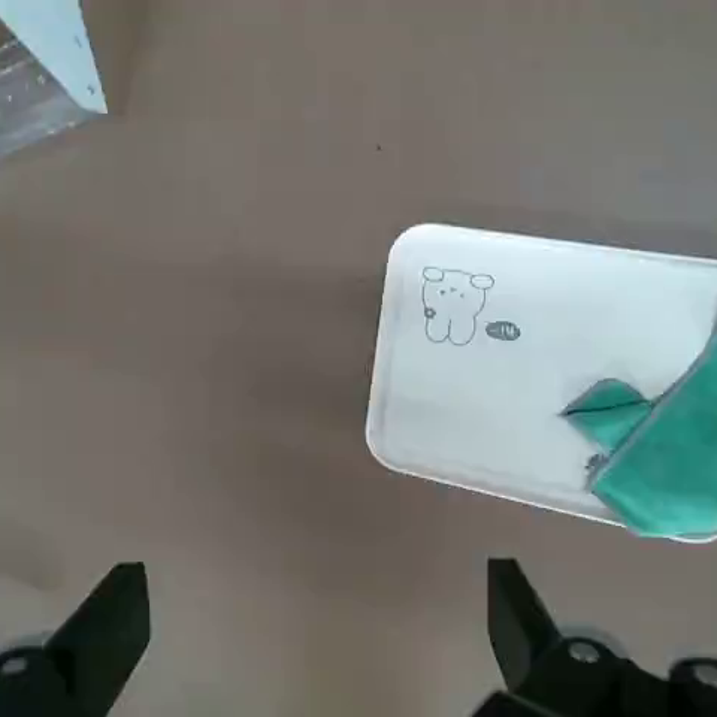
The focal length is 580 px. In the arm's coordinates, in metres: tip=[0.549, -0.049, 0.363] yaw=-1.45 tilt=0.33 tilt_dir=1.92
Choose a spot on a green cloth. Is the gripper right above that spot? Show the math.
Green cloth: pixel (689, 454)
Going straight down, the gripper lands at: (479, 349)
Gap right in the image ≈ 0.160 m
Gap up in the image ≈ -0.069 m
Image right, in the arm's axes = (cos(yaw), sin(yaw)) = (cos(-1.45), sin(-1.45)) = (0.121, -0.993)
Image up, in the arm's axes = (-sin(yaw), cos(yaw)) = (0.993, 0.121)
Move = gap right × image right + gap up × image up = 0.160 × (0.121, -0.993) + (-0.069) × (0.993, 0.121) = (-0.049, -0.167) m
New position = tip + move = (0.549, -0.049) + (-0.049, -0.167) = (0.500, -0.216) m
Length of the move = √((-0.049)² + (-0.167)²) = 0.174 m
Lined up (within 0.02 m)? 0.174 ≥ 0.02, so no
